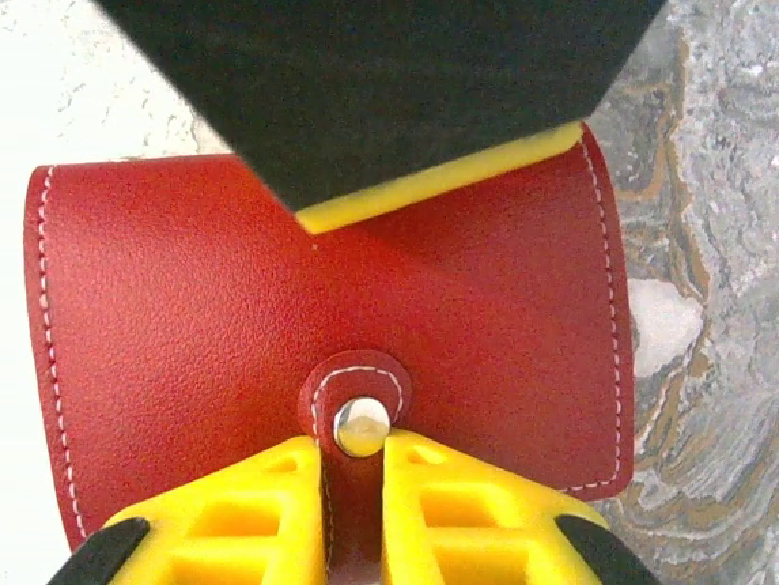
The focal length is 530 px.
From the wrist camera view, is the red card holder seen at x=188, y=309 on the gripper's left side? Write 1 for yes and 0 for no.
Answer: 1
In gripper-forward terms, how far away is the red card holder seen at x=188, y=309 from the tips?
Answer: 0.3 in
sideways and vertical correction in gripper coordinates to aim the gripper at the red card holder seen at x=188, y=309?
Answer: left by 1.1 in, up by 1.0 in
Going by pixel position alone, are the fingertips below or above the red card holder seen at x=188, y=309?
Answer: below
